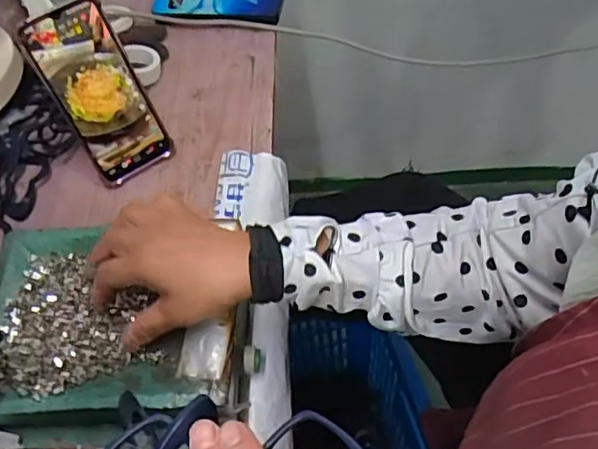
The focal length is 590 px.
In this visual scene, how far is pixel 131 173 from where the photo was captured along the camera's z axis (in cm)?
59.6

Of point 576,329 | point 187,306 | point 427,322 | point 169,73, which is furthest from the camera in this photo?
point 169,73

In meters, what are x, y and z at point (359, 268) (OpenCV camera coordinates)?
(0.041, 0.030, 0.397)

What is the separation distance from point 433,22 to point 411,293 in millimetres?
827

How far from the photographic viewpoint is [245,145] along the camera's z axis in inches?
24.24

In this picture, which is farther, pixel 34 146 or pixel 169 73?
pixel 169 73

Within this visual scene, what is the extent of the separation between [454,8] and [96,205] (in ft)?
2.546

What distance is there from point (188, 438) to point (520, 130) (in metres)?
1.260

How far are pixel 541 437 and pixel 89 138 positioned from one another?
466mm

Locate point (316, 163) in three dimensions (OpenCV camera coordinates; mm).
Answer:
(43, -144, 1385)

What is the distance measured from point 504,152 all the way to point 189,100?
3.166 ft

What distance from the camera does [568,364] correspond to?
28.3 cm

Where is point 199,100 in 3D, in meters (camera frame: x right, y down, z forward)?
(-0.111, -0.138, 0.653)

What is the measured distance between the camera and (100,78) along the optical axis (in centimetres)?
55.0

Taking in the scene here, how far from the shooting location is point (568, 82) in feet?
4.026

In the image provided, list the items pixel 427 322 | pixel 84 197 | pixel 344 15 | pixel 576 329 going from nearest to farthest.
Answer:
pixel 576 329, pixel 427 322, pixel 84 197, pixel 344 15

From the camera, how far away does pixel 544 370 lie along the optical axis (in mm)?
296

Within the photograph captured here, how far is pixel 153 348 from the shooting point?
429 millimetres

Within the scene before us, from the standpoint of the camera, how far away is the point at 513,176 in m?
1.464

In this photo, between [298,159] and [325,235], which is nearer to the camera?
[325,235]

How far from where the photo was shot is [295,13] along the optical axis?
3.532ft

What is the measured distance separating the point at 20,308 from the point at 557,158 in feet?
4.251
